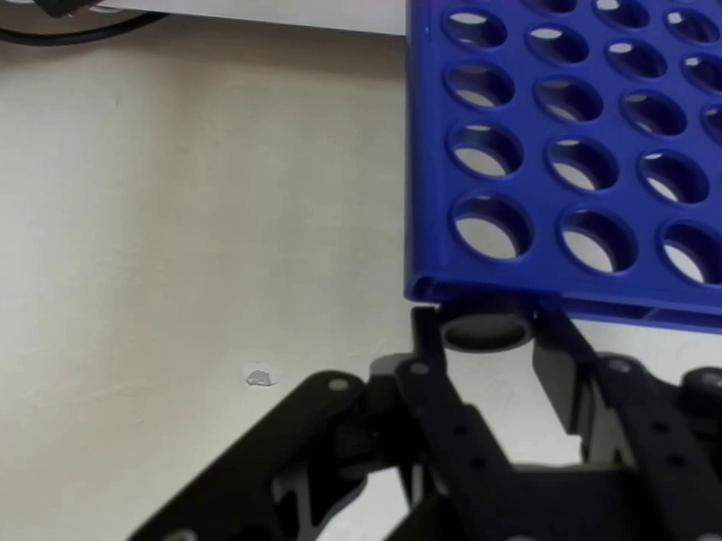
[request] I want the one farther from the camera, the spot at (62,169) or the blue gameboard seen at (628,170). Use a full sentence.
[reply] Of the pair the spot at (62,169) and the blue gameboard seen at (628,170), the one farther out is the spot at (62,169).
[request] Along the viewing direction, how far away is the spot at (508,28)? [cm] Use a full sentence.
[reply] The z-distance from the camera to the spot at (508,28) is 20 cm.
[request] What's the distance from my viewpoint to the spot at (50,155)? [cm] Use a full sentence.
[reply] The distance from the camera to the spot at (50,155) is 35 cm.
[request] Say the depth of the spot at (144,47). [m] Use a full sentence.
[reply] The camera is separated from the spot at (144,47) by 0.39 m.
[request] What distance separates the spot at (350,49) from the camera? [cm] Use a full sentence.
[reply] In camera coordinates, the spot at (350,49) has a depth of 40 cm.
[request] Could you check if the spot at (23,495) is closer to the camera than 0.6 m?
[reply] Yes.
